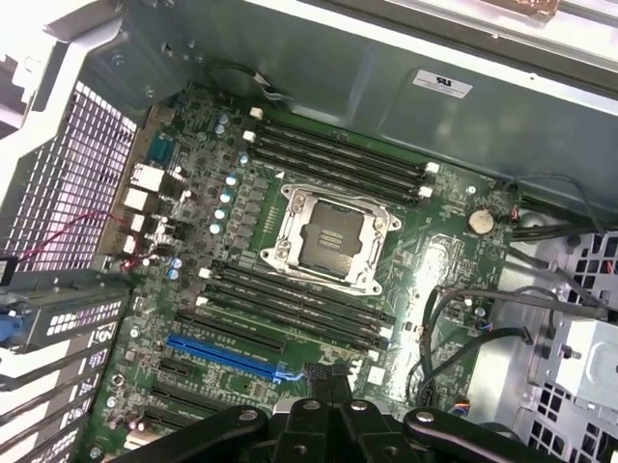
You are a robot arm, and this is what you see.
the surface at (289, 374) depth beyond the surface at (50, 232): 7.4 cm
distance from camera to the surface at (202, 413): 30.7 cm
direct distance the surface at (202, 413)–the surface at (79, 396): 9.2 cm
